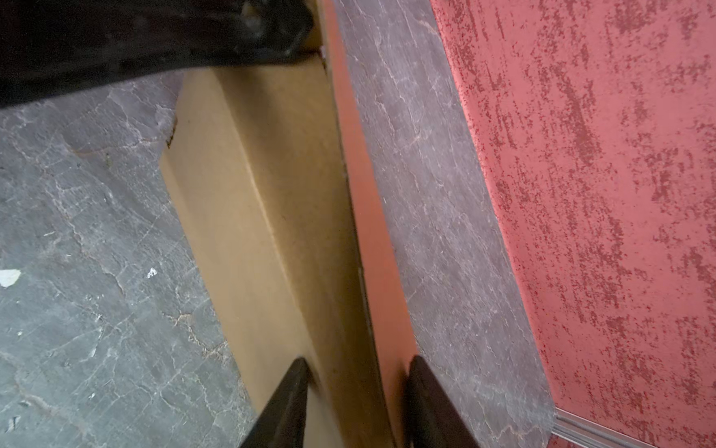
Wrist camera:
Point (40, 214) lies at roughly 14 cm from the camera.
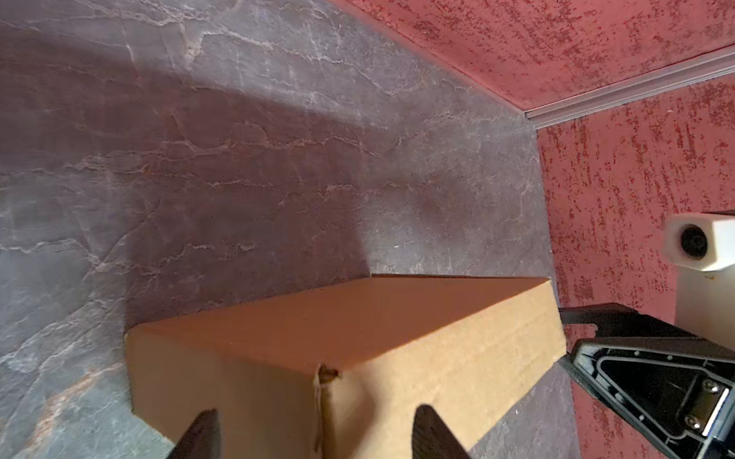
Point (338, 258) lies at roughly 31 cm from the camera.
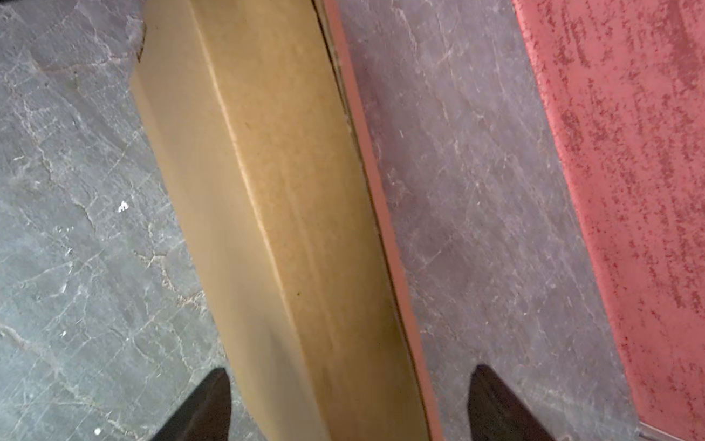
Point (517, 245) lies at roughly 40 cm from the camera.
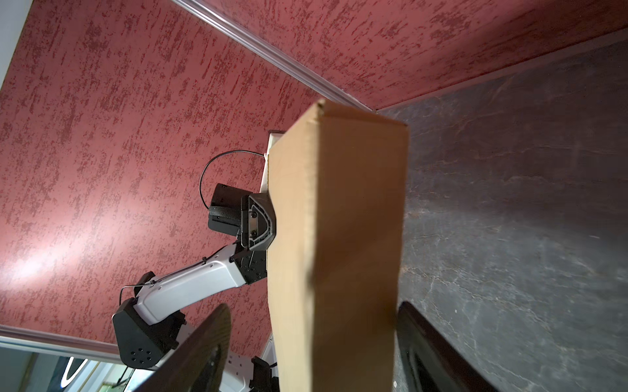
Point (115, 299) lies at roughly 69 cm from the camera.
